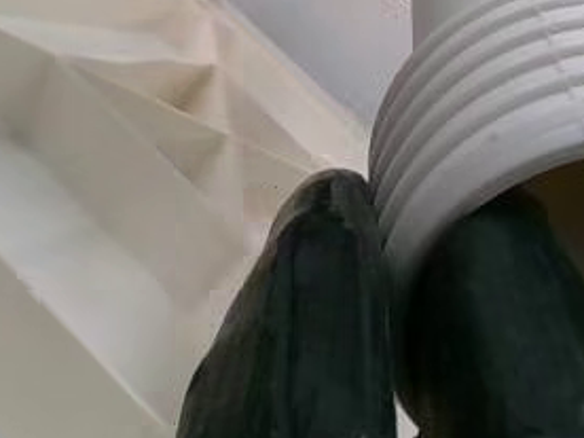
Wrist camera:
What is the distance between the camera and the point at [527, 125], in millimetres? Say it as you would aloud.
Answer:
Seventy-one millimetres
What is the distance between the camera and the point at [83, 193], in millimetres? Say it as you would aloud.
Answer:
Two hundred ninety-two millimetres
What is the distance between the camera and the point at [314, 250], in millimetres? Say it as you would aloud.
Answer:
Sixty-nine millimetres
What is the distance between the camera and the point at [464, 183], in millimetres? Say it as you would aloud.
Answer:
Seventy-two millimetres
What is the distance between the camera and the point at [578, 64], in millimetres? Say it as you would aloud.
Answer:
Seventy-three millimetres
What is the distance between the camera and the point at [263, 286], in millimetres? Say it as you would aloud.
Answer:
Sixty-nine millimetres
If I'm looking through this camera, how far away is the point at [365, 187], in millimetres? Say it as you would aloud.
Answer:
Eighty-three millimetres
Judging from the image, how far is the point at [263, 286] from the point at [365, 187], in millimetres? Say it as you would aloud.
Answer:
Eighteen millimetres
